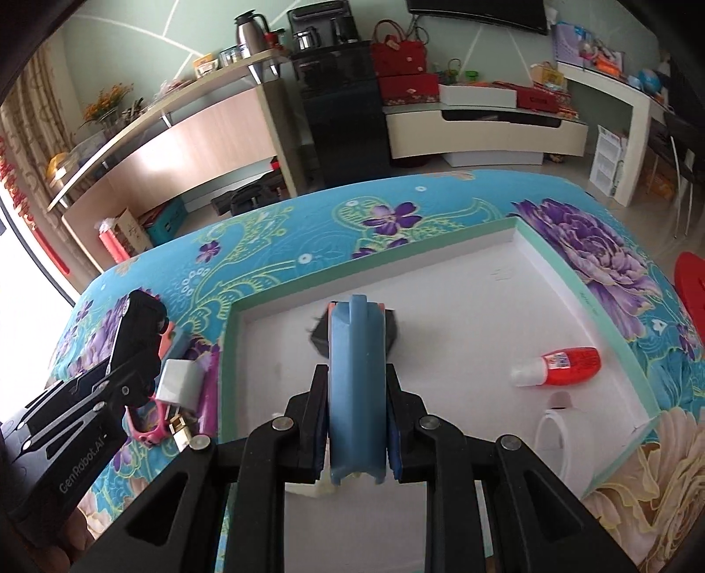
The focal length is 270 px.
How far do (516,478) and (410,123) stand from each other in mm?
1302

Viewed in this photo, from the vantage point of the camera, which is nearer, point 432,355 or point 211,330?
point 432,355

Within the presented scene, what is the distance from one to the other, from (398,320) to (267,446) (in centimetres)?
16.4

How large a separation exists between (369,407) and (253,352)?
0.169 m

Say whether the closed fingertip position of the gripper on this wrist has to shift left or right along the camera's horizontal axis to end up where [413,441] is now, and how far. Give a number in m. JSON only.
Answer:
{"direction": "right", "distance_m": 0.018}

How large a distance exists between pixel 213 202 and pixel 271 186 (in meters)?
0.332

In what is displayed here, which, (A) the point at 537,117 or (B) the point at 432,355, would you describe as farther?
(A) the point at 537,117

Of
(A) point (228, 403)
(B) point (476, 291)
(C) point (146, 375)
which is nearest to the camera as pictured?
(C) point (146, 375)

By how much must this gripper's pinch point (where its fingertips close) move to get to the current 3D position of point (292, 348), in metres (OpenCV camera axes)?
(-0.050, 0.001, 0.090)

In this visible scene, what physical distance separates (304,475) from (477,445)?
5.2 cm

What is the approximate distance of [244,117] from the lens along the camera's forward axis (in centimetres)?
101.7

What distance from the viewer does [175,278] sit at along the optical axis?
321mm

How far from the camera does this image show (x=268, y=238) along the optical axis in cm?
32.1

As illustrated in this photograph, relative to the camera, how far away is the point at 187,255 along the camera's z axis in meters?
0.346

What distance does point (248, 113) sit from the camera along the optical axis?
1.001m

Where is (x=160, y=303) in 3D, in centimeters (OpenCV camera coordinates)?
(-13.1, 0.0, 15.2)

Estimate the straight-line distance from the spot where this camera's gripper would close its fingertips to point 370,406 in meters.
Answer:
0.047

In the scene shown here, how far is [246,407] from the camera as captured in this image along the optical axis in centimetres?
19.0

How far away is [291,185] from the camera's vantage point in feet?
3.024

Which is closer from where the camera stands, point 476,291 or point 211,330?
point 476,291

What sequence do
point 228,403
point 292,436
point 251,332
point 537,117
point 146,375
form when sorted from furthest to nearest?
point 537,117
point 251,332
point 228,403
point 146,375
point 292,436

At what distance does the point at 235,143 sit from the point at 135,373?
1397mm

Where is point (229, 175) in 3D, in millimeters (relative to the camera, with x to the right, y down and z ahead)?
(-743, -780, 1393)

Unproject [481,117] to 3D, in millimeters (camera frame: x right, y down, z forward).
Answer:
(640, -909, 980)

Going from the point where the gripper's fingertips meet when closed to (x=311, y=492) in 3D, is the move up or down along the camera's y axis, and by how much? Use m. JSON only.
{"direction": "down", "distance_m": 0.077}

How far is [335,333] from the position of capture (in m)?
0.092

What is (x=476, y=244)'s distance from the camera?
0.786ft
